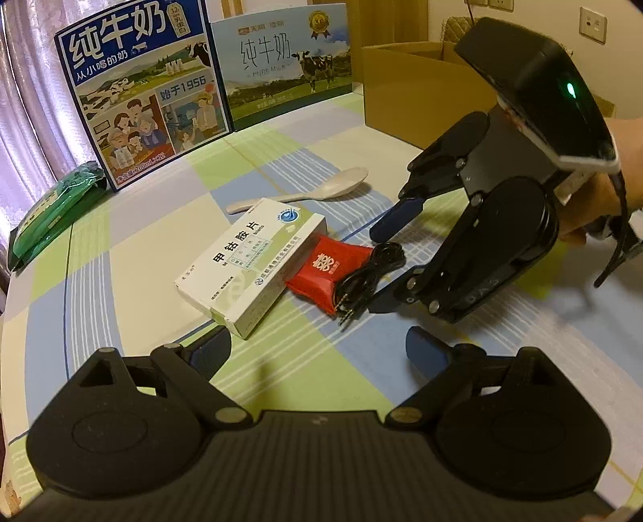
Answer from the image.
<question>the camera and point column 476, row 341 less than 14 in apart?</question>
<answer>yep</answer>
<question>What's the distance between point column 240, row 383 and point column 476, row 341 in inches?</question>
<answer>6.3</answer>
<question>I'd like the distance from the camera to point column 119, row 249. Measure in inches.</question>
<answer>11.1</answer>
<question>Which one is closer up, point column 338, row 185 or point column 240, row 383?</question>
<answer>point column 240, row 383</answer>
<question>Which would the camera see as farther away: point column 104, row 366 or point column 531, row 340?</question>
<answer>point column 531, row 340</answer>
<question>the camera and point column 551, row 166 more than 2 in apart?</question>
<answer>yep</answer>
